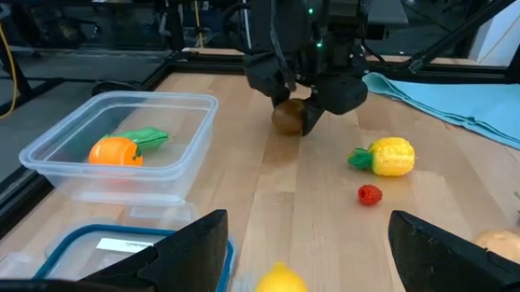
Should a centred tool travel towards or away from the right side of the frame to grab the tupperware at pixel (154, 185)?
away from

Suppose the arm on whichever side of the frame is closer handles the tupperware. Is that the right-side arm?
no

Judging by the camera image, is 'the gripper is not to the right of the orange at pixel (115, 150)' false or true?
false

